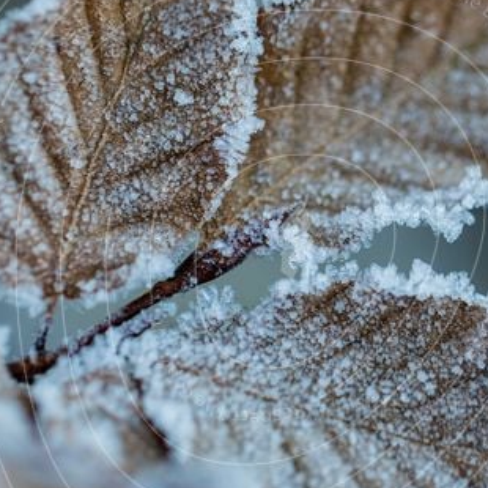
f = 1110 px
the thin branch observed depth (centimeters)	10.7
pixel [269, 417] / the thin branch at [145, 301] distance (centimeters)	1.7
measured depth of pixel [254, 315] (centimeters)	10.8
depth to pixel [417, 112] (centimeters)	10.8
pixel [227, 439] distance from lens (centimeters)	10.9
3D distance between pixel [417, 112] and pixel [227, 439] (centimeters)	3.7
